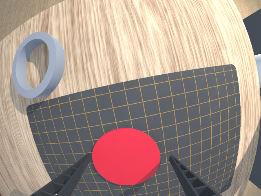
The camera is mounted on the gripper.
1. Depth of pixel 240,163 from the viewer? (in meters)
0.16
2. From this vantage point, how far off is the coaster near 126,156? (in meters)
0.16
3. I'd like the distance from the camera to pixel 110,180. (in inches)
6
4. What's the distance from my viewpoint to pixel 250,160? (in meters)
0.16
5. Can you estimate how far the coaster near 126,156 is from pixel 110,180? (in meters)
0.05
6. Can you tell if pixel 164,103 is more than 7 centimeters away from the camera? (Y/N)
Y
